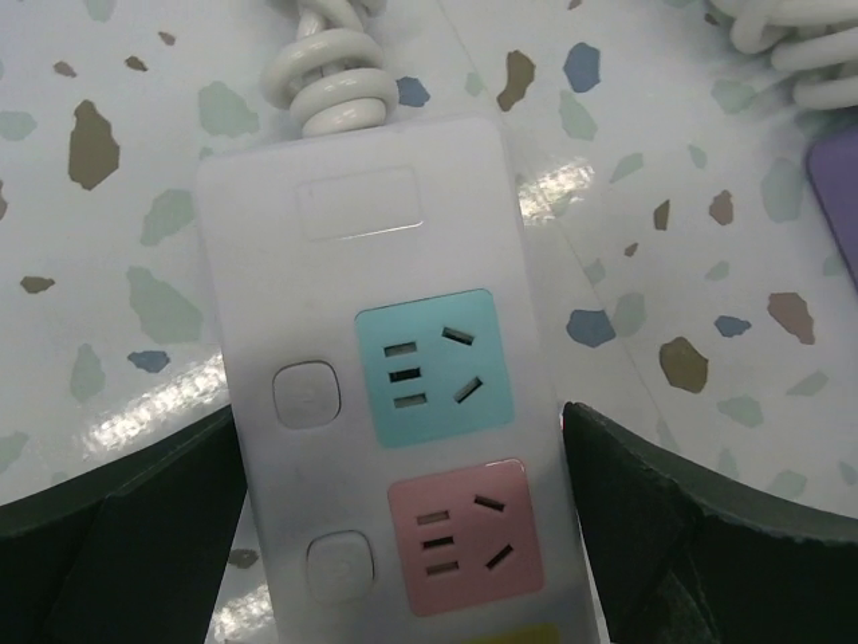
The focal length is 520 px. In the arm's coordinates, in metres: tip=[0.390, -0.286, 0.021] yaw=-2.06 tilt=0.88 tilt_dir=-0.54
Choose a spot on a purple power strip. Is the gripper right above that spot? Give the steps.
Purple power strip: at (833, 161)
Spot straight below the gripper: (408, 412)
Gap right in the picture ~ 0.129 m
Gap up in the picture ~ 0.075 m
Picture right, in the arm's axes = (cos(yaw), sin(yaw)) = (cos(-2.06), sin(-2.06)) = (-0.470, -0.883)
Picture up, in the arm's axes = (-sin(yaw), cos(yaw)) = (0.883, -0.470)
Move = gap right * picture right + gap up * picture up = 0.129 * (-0.470, -0.883) + 0.075 * (0.883, -0.470) = (0.006, -0.149) m
Target = tip + move = (0.390, -0.286) + (0.006, -0.149) = (0.396, -0.435) m
Length of the move = sqrt(0.006**2 + (-0.149)**2) = 0.149 m
Lined up (within 0.02 m)? 0.149 >= 0.02, so no
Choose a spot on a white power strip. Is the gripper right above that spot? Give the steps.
White power strip: at (394, 403)
Spot straight below the gripper: (408, 412)
Gap right in the picture ~ -0.003 m
Gap up in the picture ~ 0.006 m
Picture right, in the arm's axes = (cos(yaw), sin(yaw)) = (cos(-2.06), sin(-2.06)) = (-0.470, -0.883)
Picture up, in the arm's axes = (-sin(yaw), cos(yaw)) = (0.883, -0.470)
Move = gap right * picture right + gap up * picture up = -0.003 * (-0.470, -0.883) + 0.006 * (0.883, -0.470) = (0.007, 0.000) m
Target = tip + move = (0.390, -0.286) + (0.007, 0.000) = (0.397, -0.286) m
Length of the move = sqrt(0.007**2 + 0.000**2) = 0.007 m
Lined up (within 0.02 m)? 0.007 < 0.02, so yes
